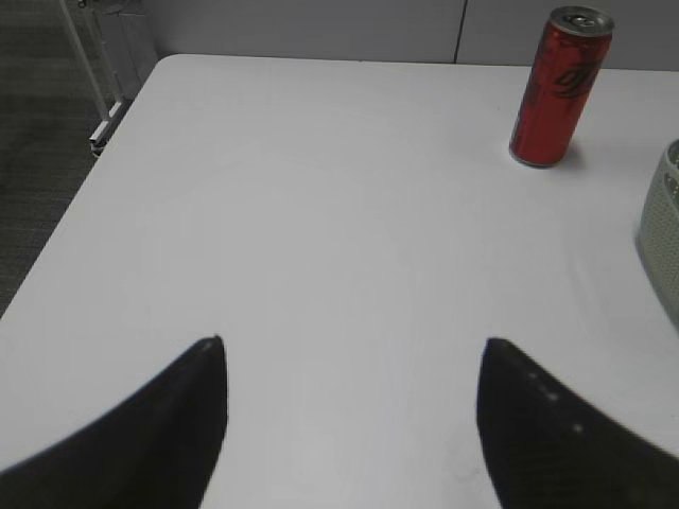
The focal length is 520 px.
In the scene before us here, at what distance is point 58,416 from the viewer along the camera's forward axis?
0.361 metres

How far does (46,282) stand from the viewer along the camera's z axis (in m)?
0.439

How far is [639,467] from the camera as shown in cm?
7.0

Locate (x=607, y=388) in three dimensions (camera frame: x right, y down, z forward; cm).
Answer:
(18.9, 10.7, 37.6)

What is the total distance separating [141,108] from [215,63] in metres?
0.125

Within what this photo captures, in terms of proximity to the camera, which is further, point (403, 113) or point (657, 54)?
point (657, 54)

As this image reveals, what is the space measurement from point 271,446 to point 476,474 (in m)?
0.134

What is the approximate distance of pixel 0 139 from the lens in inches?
67.02

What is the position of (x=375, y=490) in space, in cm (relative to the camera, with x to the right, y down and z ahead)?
(2.0, 15.8, 32.9)

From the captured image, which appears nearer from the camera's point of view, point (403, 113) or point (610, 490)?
point (610, 490)

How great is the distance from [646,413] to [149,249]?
410mm

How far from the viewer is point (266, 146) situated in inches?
22.17

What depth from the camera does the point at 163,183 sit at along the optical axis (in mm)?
522

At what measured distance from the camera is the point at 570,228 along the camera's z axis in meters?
0.482

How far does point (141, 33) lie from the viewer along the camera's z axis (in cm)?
147.1

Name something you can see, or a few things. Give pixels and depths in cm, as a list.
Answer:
- red drink can (558,87): 47.1 cm

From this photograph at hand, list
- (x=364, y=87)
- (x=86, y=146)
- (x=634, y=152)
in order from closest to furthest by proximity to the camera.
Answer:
(x=634, y=152), (x=364, y=87), (x=86, y=146)
